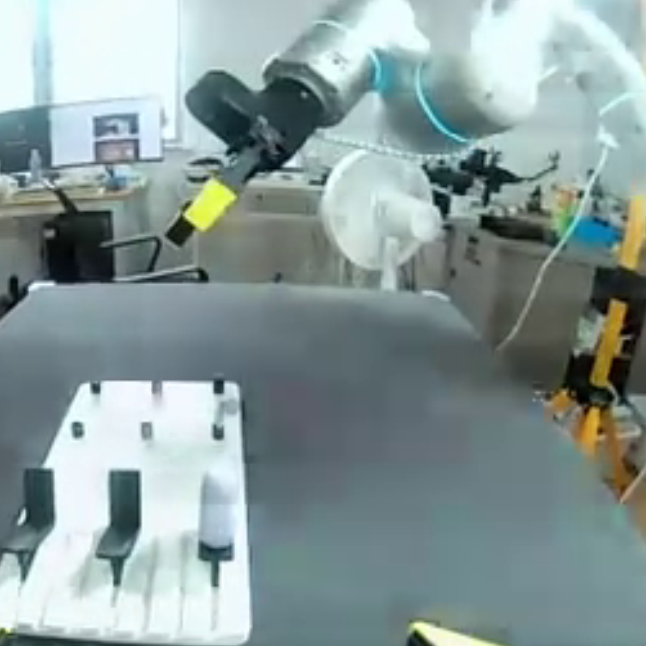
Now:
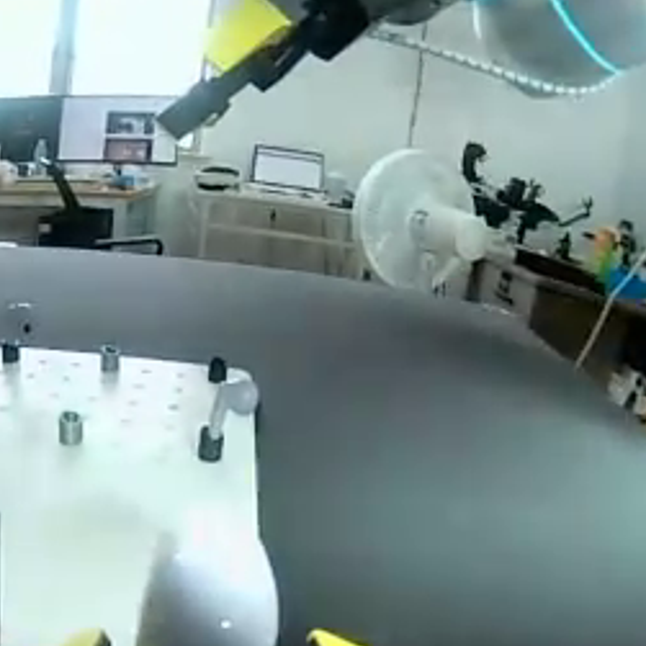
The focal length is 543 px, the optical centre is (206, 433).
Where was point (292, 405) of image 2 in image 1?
[264, 401]
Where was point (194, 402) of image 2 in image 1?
[208, 407]
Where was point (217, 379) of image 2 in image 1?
[219, 391]
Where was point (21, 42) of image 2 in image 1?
[0, 54]
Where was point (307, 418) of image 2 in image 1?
[273, 409]
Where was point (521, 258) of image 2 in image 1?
[485, 222]
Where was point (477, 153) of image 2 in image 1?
hidden
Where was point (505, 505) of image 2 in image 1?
[384, 449]
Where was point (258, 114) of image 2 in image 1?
hidden
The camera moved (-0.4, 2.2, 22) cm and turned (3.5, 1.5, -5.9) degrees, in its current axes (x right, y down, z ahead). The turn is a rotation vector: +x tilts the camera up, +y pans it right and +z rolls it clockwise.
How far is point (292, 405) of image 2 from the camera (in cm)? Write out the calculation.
Same point in image 1: (264, 401)
Lens distortion: small
With the camera's turn undone = (264, 401) rotated by (-3.5, -1.5, 5.9) degrees = (251, 440)
Shift in x = 251 - 292 = -41 px
Pixels from centre = 251 - 206 = 45 px
Depth = (focal length × move right - pixels from centre × move ahead) / shift = (543 × (-0.4) - 45 × 22) / (-41) = (-217.2 - 990) / (-41) = -1207.2 / (-41) = 29.4 cm
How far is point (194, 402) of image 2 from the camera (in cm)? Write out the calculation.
Same point in image 1: (208, 407)
Lens distortion: small
With the camera's turn undone = (208, 407) rotated by (-3.5, -1.5, 5.9) degrees = (195, 440)
Shift in y = 440 - 402 = 38 px
Pixels from centre = 440 - 433 = 7 px
Depth = (focal length × move down - pixels from centre × move ahead) / shift = (543 × 2.2 - 7 × 22) / 38 = (1194.6 - 154) / 38 = 1040.6 / 38 = 27.4 cm
